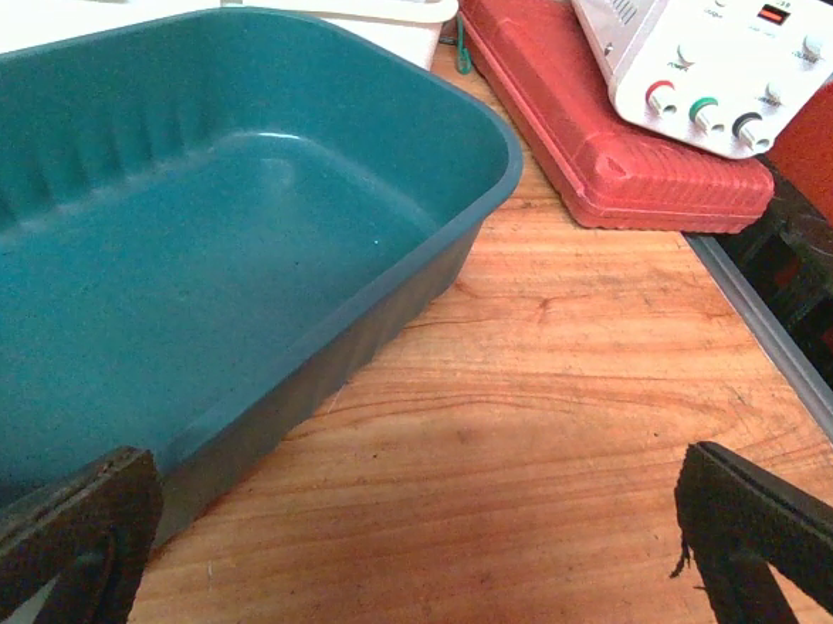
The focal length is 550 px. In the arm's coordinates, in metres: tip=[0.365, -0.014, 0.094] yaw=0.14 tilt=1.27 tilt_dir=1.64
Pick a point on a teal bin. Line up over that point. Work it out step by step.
Teal bin: pixel (216, 202)
Going straight down, the gripper lands at: (363, 606)
Error right in the picture ≈ -0.079 m
Error up in the picture ≈ 0.157 m
Picture right, in the arm's axes = (cos(yaw), sin(yaw)) = (cos(0.14), sin(0.14)) = (0.990, 0.140)
Picture up, in the arm's axes = (-sin(yaw), cos(yaw)) = (-0.140, 0.990)
Move = error right × picture right + error up × picture up = -0.079 × (0.990, 0.140) + 0.157 × (-0.140, 0.990) = (-0.100, 0.144) m
New position = tip + move = (0.365, -0.014) + (-0.100, 0.144) = (0.265, 0.130) m
Length of the move = √((-0.100)² + 0.144²) = 0.175 m
Lined up already (within 0.02 m)? 0.175 ≥ 0.02, so no
